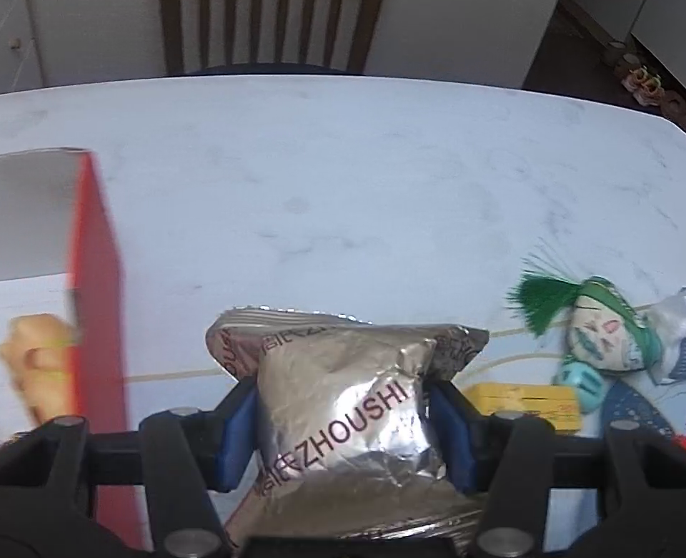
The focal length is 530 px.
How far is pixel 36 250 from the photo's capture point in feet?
1.02

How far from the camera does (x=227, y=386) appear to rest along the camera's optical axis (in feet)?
1.04

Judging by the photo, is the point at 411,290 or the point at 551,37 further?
the point at 551,37

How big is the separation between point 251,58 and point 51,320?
92.1 centimetres

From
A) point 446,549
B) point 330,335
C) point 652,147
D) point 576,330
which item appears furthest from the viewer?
point 652,147

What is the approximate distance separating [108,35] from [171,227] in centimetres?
89.6

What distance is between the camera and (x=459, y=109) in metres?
0.52

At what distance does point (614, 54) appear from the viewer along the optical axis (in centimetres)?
225.6

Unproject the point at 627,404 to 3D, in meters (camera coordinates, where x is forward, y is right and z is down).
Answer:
(0.349, 0.211, 0.095)

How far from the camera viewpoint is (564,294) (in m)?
0.39

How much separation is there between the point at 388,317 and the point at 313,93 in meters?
0.25

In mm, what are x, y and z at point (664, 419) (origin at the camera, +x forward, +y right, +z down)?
(345, 245, 109)

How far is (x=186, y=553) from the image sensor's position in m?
0.06

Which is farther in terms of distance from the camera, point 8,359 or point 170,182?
point 170,182

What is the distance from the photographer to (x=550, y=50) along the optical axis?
7.540ft

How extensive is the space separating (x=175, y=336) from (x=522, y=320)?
24.4 cm

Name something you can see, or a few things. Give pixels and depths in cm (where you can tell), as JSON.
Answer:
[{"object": "silver foil snack packet", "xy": [345, 408], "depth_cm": 12.8}, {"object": "green-haired plush", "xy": [592, 325], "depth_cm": 34.4}, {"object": "red box", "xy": [102, 322]}]

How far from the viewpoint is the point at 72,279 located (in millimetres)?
217
